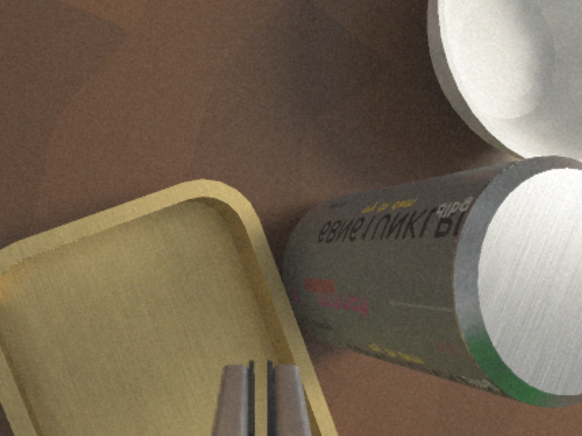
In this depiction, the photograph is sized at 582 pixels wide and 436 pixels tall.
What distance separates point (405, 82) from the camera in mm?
292

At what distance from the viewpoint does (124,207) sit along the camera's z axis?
21.6cm

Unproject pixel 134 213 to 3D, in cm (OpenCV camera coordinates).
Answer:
(-5.6, -0.2, 21.7)

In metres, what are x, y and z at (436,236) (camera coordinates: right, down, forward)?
(0.038, 0.005, 0.164)

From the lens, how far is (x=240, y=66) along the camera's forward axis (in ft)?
0.858

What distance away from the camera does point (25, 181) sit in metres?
0.226

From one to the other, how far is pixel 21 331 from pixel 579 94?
0.277 metres

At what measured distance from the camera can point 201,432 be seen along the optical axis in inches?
9.54

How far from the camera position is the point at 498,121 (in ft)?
0.995

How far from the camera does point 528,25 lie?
0.317 metres

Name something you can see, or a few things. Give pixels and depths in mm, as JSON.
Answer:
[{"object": "can", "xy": [481, 278], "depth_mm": 152}, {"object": "tray", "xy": [147, 371], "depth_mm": 236}, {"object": "bowl", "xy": [547, 32], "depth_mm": 321}]

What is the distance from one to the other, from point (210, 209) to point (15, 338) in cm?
8.8

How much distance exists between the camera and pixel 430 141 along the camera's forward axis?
0.969 ft
